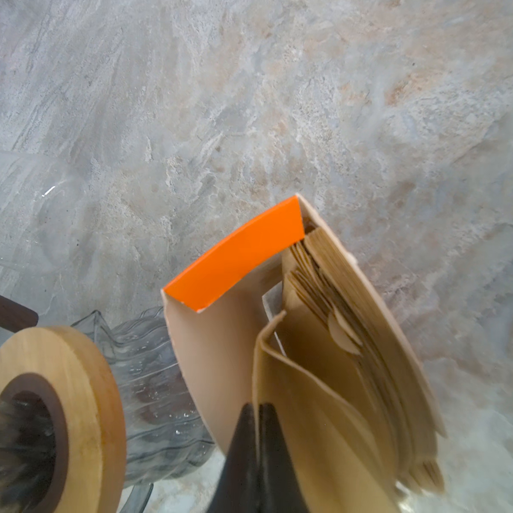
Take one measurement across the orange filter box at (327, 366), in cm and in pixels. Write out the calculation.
Physical size ≈ 6.6 cm
Edges: (213, 437), (397, 324)
Size in pixels = sqrt((397 - 213)^2 + (437 - 324)^2) = 216 px
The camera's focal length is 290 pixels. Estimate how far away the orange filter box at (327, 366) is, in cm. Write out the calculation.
Depth = focal length * physical size / size in pixels = 290 * 6.6 / 216 = 8.9 cm
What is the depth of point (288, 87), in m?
0.222
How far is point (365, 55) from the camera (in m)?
0.199
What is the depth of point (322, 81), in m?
0.210
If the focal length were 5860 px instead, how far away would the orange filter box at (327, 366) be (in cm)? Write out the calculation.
Depth = focal length * physical size / size in pixels = 5860 * 6.6 / 216 = 179.1 cm
